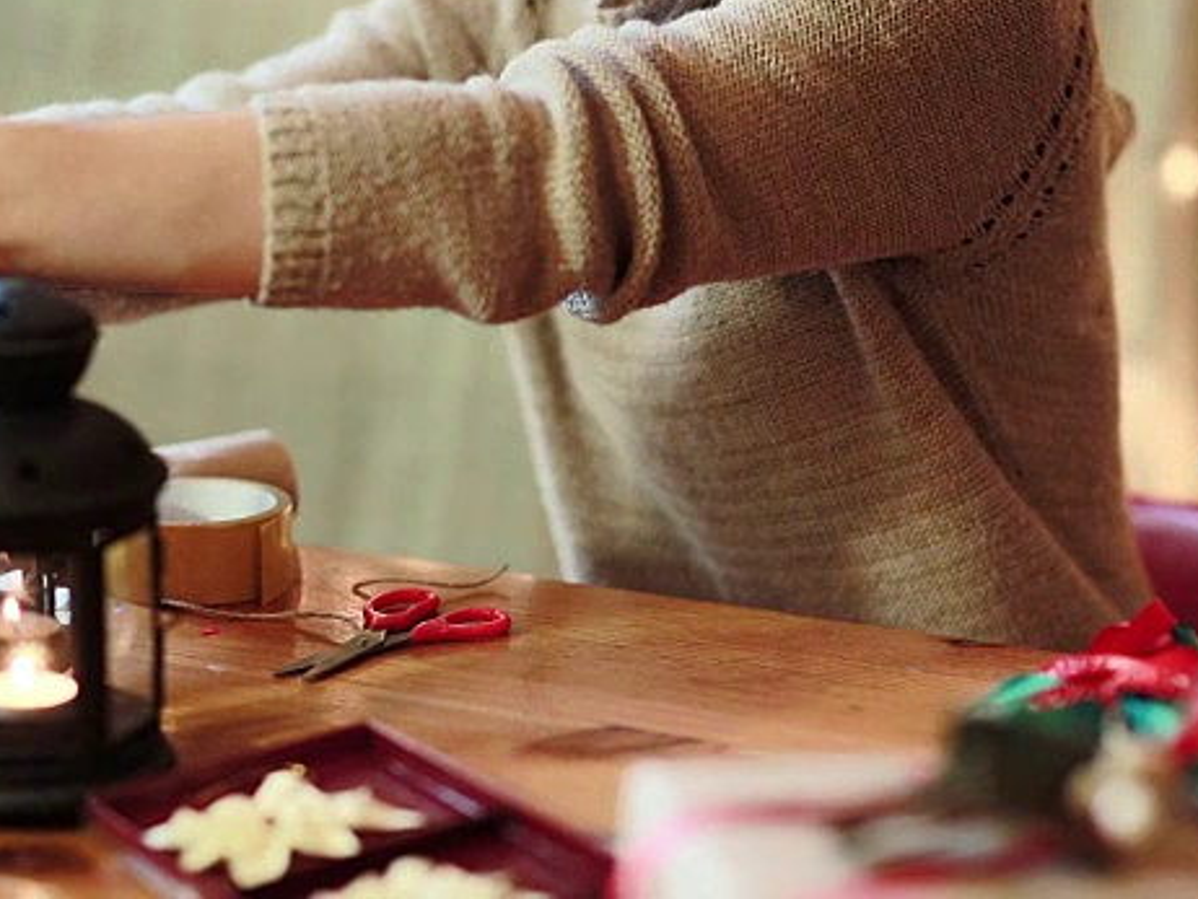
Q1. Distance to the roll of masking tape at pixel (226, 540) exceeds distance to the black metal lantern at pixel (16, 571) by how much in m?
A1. Something like 0.22 metres.

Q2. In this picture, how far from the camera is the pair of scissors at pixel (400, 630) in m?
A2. It's roughly 1.48 metres from the lens.

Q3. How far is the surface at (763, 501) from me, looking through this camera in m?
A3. 1.74 metres, roughly.

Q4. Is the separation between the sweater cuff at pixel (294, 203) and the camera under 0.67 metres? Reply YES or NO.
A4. NO.

